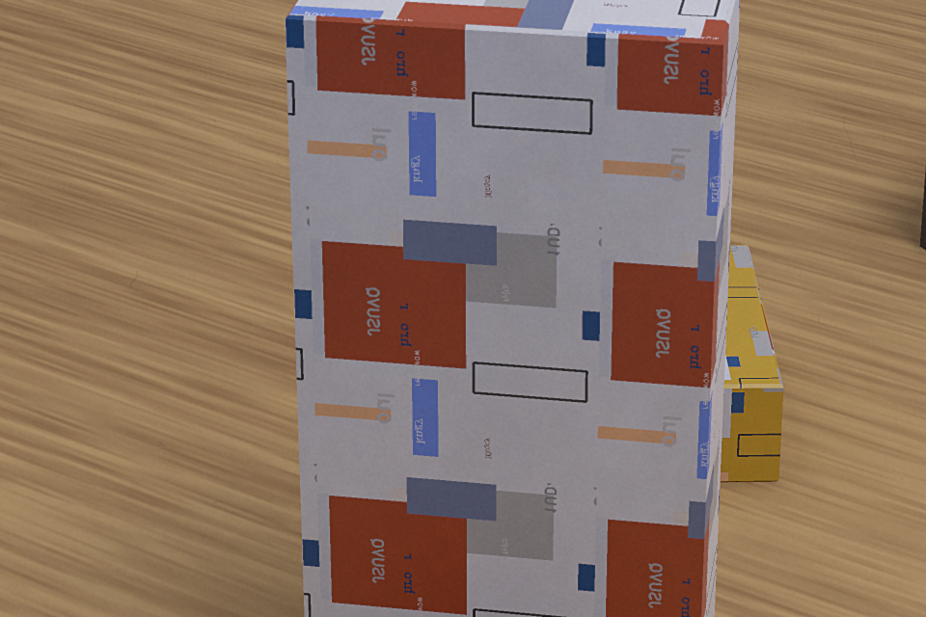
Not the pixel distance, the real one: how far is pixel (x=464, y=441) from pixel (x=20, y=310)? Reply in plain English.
My estimate is 268 millimetres.
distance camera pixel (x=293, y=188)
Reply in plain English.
Somewhere near 575 millimetres.
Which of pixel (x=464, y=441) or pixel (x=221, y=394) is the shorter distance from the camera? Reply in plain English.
It's pixel (x=464, y=441).
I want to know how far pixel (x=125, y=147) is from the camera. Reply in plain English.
Its depth is about 935 millimetres.
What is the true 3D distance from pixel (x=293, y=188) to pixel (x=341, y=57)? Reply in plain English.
The distance is about 30 millimetres.
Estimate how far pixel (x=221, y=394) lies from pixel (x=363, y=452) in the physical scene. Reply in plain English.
About 188 millimetres, straight-line.
